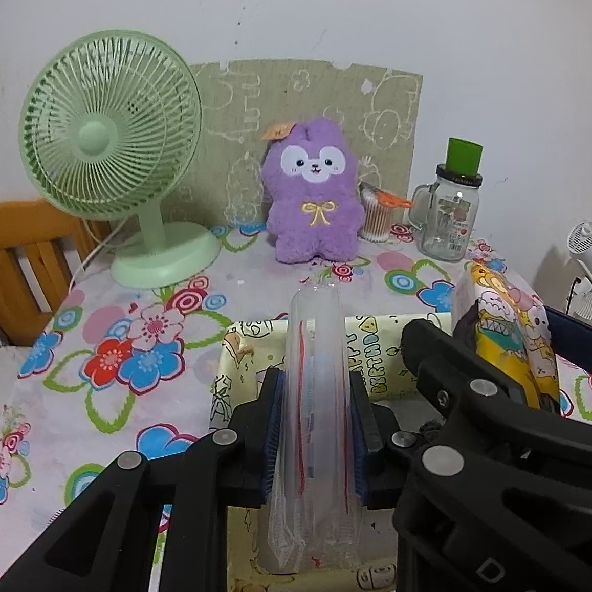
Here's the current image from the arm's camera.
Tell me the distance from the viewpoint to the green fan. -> Approximately 216 mm.
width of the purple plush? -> roughly 121 mm
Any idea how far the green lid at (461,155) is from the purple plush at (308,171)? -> I get 218 mm.
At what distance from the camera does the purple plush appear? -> 405 mm.
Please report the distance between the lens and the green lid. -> I'd say 370 mm.
